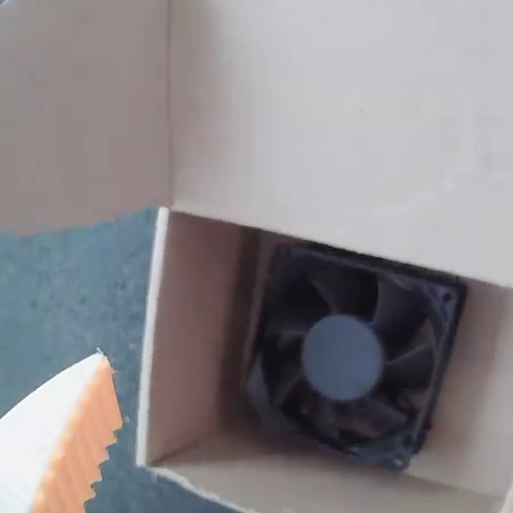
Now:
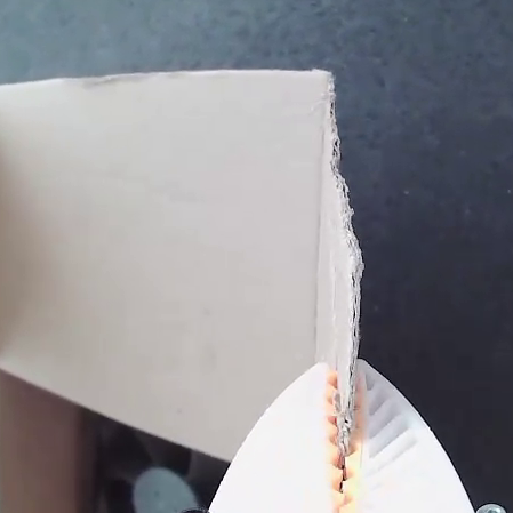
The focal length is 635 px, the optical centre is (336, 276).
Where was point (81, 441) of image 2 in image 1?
[235, 296]
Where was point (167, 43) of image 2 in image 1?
out of view
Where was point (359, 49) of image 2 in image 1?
out of view
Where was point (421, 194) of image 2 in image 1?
out of view
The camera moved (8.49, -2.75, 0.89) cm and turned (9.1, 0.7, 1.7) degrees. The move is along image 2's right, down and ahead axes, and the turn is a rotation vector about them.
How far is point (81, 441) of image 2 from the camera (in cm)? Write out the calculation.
In image 1: (235, 296)
Lens distortion: too large to triangulate
Estimated depth ≈ 31.0 cm
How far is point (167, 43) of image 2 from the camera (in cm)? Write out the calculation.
In image 1: out of view, so can't triangulate
Estimated depth ≈ 33.7 cm
